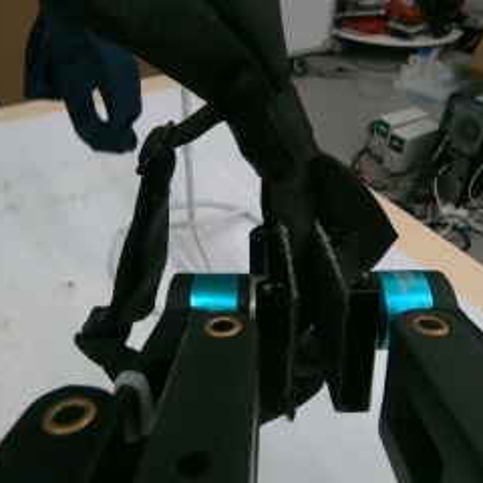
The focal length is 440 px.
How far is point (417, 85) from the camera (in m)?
2.35
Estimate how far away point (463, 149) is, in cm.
142.4
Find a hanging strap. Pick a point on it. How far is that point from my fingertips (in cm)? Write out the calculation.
Where the fingertips would meet: pixel (288, 266), depth ~ 11.2 cm
Hanging strap: pixel (83, 69), depth ~ 24.1 cm
Forward = object depth - fingertip depth = 24.1 - 11.2 = 12.9 cm
Right of the fingertips ~ -10.3 cm
Down from the fingertips ~ -10.1 cm
Distance = sqrt(forward**2 + right**2 + down**2) = sqrt(12.9**2 + (-10.3)**2 + (-10.1)**2) = 19.4 cm
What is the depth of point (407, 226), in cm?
43.4
